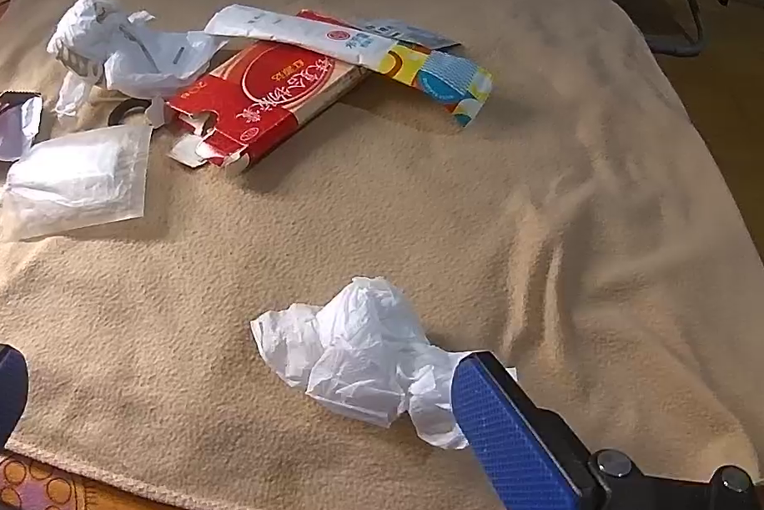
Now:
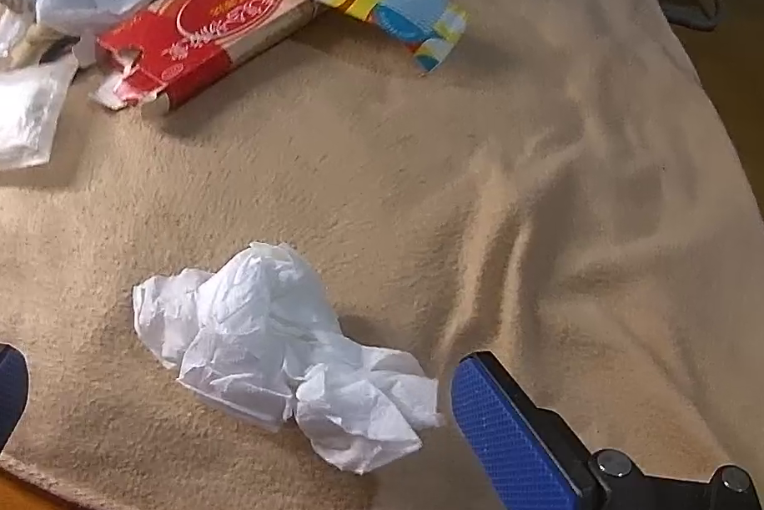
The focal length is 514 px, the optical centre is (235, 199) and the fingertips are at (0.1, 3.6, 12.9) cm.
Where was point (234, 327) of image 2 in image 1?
[358, 343]
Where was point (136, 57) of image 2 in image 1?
[208, 119]
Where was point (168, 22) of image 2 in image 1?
[235, 88]
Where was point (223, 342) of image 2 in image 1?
[350, 356]
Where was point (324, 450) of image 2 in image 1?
[430, 436]
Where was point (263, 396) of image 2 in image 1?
[383, 396]
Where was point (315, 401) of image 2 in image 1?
[428, 394]
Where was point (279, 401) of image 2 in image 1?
[395, 399]
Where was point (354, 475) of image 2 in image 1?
[454, 453]
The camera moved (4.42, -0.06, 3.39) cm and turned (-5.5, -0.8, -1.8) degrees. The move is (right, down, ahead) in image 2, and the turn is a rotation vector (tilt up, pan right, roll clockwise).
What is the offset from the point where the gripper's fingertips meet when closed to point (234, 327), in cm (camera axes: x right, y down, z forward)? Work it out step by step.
Same point in image 1: (358, 343)
Lens distortion: small
With the camera's turn undone = (358, 343) rotated by (5.5, 0.8, 1.8) degrees = (359, 295)
Disparity in x = 359 - 234 = 125 px
Pixels from centre = 359 - 235 = 124 px
Depth = (focal length * move right - pixels from centre * move ahead) / disparity = (514 * 4.42 - 124 * 3.39) / 125 = (2271.88 - 420.36) / 125 = 1851.52 / 125 = 14.8 cm
Right of the camera = (x - centre x) * depth / focal length = (234 - 235) * 14.8 / 514 = 0.0 cm
Down from the camera = (y - centre y) * depth / focal length = (327 - 199) * 14.8 / 514 = 3.7 cm
Offset = (right, down, depth) - fingertips = (0.0, 3.7, 14.8) - (0.1, 3.6, 12.9) = (-0.1, 0.1, 1.9) cm
Between the fingers? no
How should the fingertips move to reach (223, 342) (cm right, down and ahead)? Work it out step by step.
Same point in image 1: (350, 356)
Lens distortion: small
With the camera's turn undone = (350, 356) rotated by (5.5, 0.8, 1.8) degrees = (351, 307)
Disparity in x = 351 - 223 = 128 px
Pixels from centre = 351 - 235 = 116 px
Depth = (focal length * move right - pixels from centre * move ahead) / disparity = (514 * 4.42 - 116 * 3.39) / 128 = (2271.88 - 393.24) / 128 = 1878.64 / 128 = 14.7 cm
Right of the camera = (x - centre x) * depth / focal length = (223 - 235) * 14.7 / 514 = -0.3 cm
Down from the camera = (y - centre y) * depth / focal length = (342 - 199) * 14.7 / 514 = 4.1 cm
Offset = (right, down, depth) - fingertips = (-0.3, 4.1, 14.7) - (0.1, 3.6, 12.9) = (-0.4, 0.5, 1.8) cm
Between the fingers? no
